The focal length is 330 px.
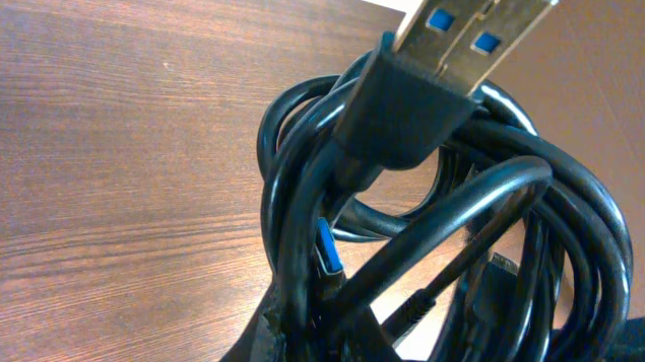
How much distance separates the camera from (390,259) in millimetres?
70

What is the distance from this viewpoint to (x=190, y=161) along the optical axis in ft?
1.203

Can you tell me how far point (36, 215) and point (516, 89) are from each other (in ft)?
2.831

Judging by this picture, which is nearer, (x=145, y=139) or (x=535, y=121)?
(x=145, y=139)

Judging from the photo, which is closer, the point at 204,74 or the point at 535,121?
the point at 204,74

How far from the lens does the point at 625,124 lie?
59.5cm

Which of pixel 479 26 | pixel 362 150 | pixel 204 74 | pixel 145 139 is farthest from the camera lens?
pixel 204 74

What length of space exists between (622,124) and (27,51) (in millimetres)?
885

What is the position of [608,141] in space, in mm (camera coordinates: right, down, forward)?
(539, -75, 613)

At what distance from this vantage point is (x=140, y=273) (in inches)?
12.09

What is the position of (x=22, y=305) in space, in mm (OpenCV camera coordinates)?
(-238, 99, 260)

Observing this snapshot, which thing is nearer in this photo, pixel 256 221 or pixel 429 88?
pixel 429 88

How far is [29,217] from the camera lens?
28.0cm

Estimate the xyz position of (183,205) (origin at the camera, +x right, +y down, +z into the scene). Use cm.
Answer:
(-14.7, 2.6, 34.7)

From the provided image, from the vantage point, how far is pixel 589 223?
0.088m

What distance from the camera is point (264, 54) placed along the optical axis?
47.2 centimetres

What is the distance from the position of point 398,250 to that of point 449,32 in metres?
0.045

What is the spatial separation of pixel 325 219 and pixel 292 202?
0.044 feet

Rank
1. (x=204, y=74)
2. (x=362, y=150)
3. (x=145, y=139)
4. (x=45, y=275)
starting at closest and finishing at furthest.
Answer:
(x=362, y=150), (x=45, y=275), (x=145, y=139), (x=204, y=74)

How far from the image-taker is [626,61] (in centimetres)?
59.5

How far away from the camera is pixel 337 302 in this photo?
7.5 cm

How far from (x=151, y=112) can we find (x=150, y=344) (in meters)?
0.236
